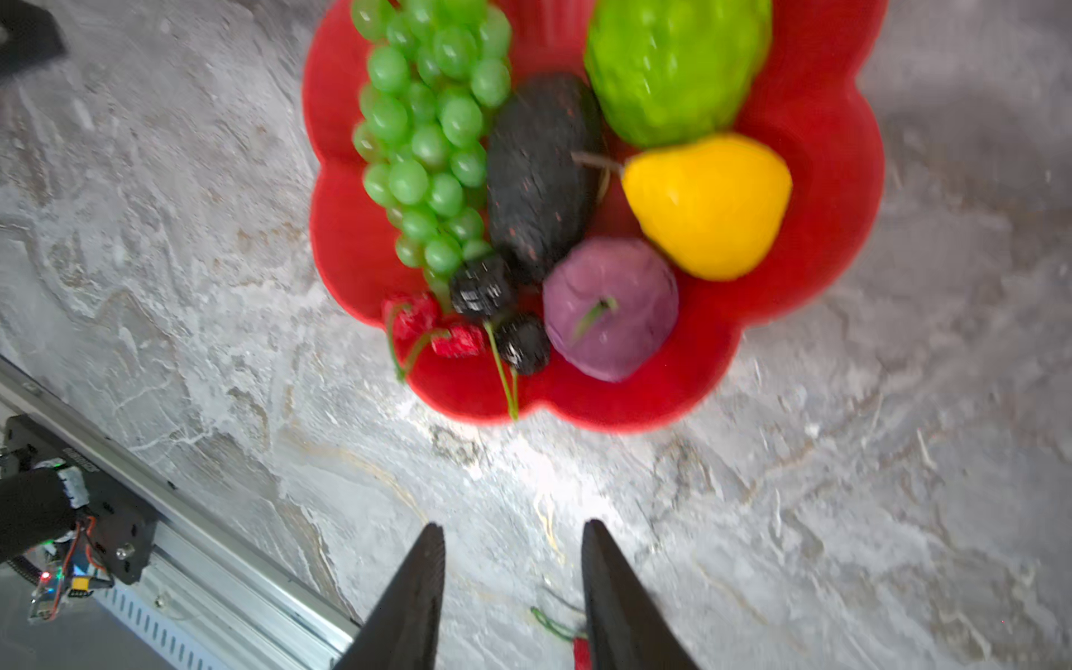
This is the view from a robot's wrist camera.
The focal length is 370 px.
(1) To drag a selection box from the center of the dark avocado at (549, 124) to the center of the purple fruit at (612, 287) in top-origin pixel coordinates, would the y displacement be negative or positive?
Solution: positive
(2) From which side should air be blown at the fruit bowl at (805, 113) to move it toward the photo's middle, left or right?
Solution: right
